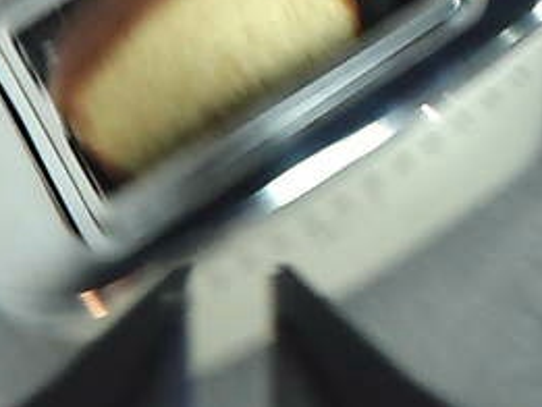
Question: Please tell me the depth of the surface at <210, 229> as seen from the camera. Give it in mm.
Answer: 318 millimeters

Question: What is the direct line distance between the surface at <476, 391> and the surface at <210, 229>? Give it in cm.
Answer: 20.2 centimeters

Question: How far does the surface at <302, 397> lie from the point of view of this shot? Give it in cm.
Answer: 10.4 centimeters

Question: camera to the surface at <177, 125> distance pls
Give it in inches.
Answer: 12.9 inches

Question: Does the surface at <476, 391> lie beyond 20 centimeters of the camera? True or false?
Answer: True

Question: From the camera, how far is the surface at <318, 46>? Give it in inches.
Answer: 13.0 inches

